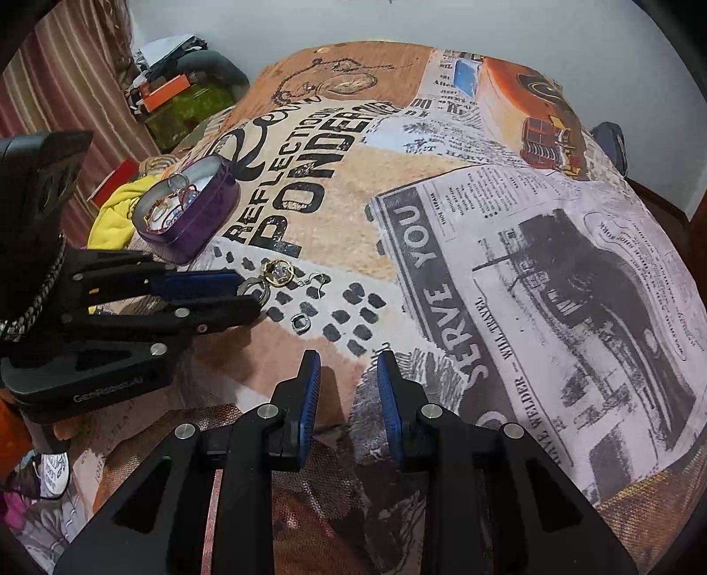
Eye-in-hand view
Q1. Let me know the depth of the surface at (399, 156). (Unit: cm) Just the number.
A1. 18.7

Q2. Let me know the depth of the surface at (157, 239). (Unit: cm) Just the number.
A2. 16.6

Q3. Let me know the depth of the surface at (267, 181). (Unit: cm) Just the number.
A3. 21.2

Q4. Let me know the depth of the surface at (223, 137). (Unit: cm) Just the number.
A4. 27.6

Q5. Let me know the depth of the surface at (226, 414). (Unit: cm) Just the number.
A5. 12.4

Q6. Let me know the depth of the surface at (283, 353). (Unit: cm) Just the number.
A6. 14.2

